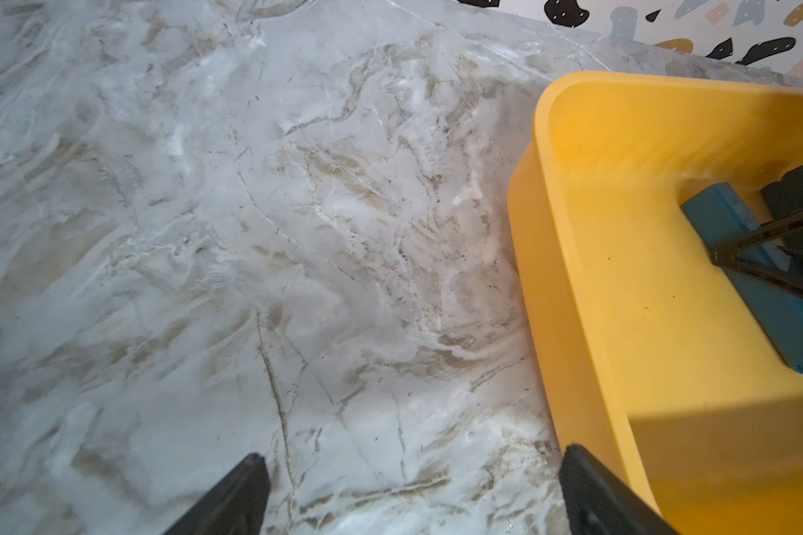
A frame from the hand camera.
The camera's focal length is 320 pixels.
The gap between the jaw tips and the dark teal pruning pliers near (774, 305) is about 28.4 centimeters.
